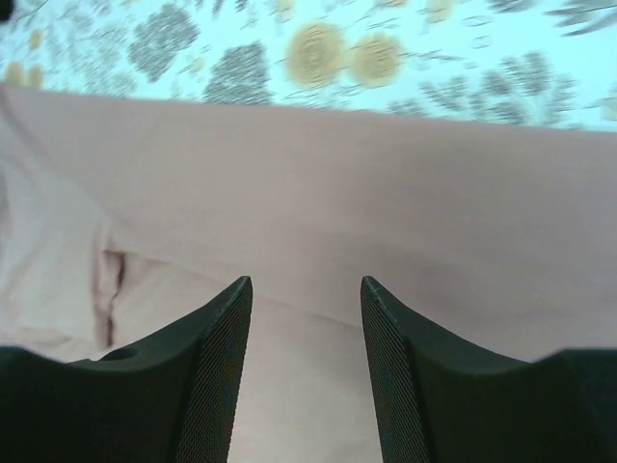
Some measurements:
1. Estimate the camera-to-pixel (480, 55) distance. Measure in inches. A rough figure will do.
7 inches
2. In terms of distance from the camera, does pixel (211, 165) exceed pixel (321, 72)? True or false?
True
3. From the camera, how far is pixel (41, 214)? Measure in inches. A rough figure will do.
15 inches
